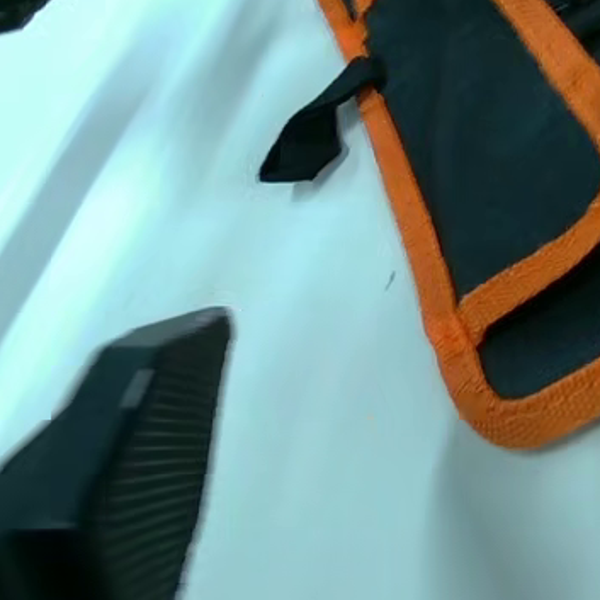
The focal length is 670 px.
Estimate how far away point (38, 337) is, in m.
0.290
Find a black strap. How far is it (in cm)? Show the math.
Location: (306, 147)
Endpoints: (306, 107), (339, 140)
Size in the image = √((339 − 306)² + (140 − 107)²) = 47 px
Actual size ≈ 1.6 cm
Depth = focal length × actual size / size in the image = 670 × 1.6 / 47 = 22.8 cm
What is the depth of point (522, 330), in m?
0.151
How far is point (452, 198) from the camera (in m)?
0.181
